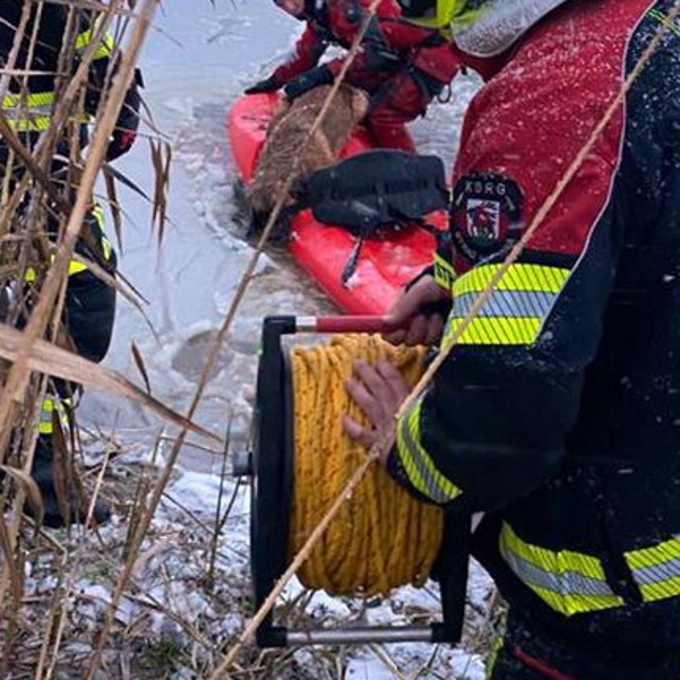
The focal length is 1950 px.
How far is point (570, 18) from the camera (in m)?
2.505
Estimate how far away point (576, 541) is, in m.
2.565
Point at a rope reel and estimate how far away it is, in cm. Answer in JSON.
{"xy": [343, 478], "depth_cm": 255.7}
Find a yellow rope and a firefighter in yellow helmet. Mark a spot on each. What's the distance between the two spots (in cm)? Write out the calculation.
Yellow rope: at (330, 463), depth ~ 255.5 cm
Firefighter in yellow helmet: at (595, 384), depth ~ 257.0 cm
Gap in the image plane ~ 36.3 cm
Depth gap = 257.0 - 255.5 = 1.5 cm
Total distance = sqrt(gap in the image plane**2 + depth gap**2) = sqrt(36.3**2 + 1.5**2) = 36.3 cm
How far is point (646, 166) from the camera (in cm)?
241.0
